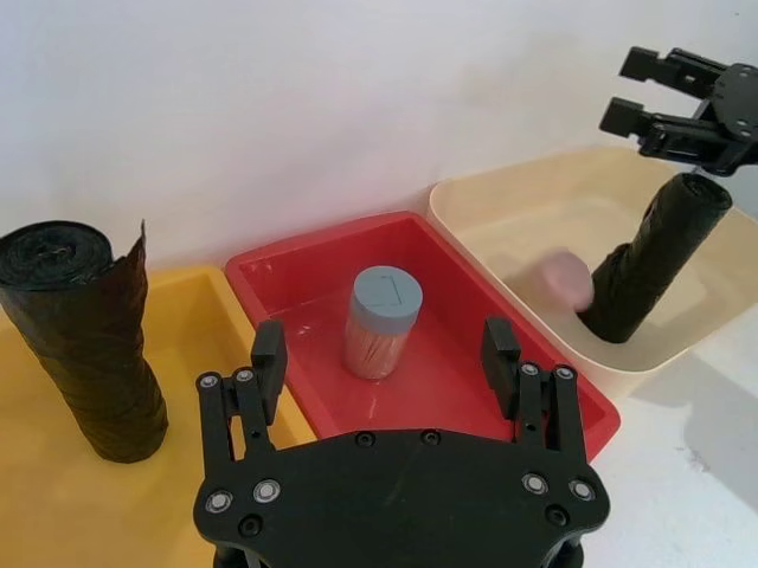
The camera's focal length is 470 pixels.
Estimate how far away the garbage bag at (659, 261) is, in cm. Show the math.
Actual size: about 4.8 cm
Endpoints: (633, 241), (677, 275)
Size in the image = sqrt((677 - 633)^2 + (275 - 241)^2) = 56 px
Depth = focal length * actual size / size in the image = 470 * 4.8 / 56 = 40.3 cm
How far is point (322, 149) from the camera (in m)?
0.36
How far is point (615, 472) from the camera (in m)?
0.37
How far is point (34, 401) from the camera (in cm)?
30.6
